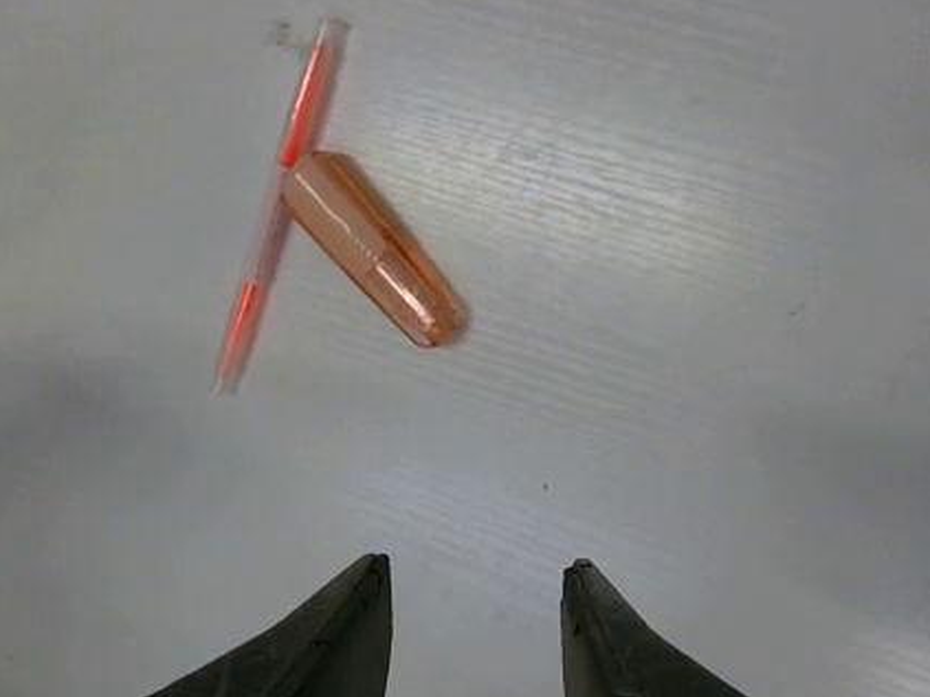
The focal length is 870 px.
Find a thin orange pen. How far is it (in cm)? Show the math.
Position in the image: (315, 91)
Opposite edges: (220, 389), (335, 20)
Size in pixels = √((335 - 220)² + (389 - 20)²) = 387 px
Physical size ≈ 15.4 cm
Depth = focal length × physical size / size in pixels = 870 × 15.4 / 387 = 34.6 cm
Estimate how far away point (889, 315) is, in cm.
26.0
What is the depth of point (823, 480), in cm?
28.0
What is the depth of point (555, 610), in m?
0.331
